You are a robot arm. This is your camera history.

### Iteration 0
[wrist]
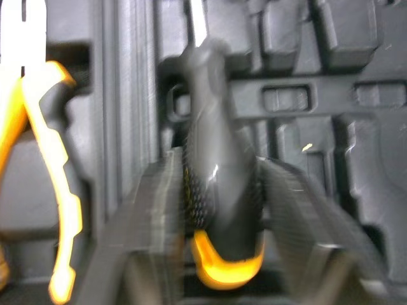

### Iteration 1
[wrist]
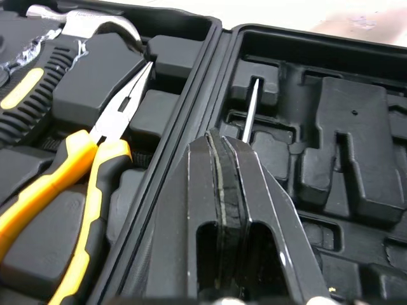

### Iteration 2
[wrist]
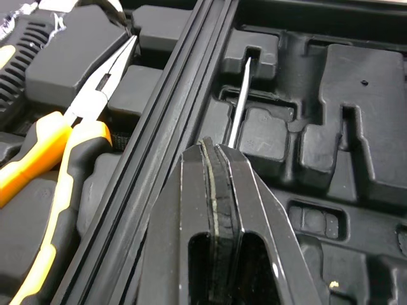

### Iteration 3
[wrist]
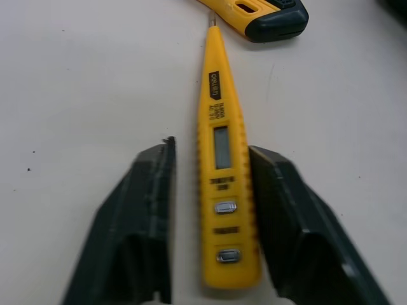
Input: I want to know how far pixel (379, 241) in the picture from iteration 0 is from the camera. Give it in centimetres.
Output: 10.0 cm
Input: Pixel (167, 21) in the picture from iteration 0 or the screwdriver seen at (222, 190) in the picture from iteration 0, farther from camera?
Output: pixel (167, 21) in the picture from iteration 0
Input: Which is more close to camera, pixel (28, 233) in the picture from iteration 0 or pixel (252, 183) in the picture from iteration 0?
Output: pixel (252, 183) in the picture from iteration 0
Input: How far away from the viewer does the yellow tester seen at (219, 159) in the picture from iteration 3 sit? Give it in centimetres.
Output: 9.5 cm
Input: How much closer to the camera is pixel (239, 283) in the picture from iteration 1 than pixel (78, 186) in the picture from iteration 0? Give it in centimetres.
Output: 3.7 cm
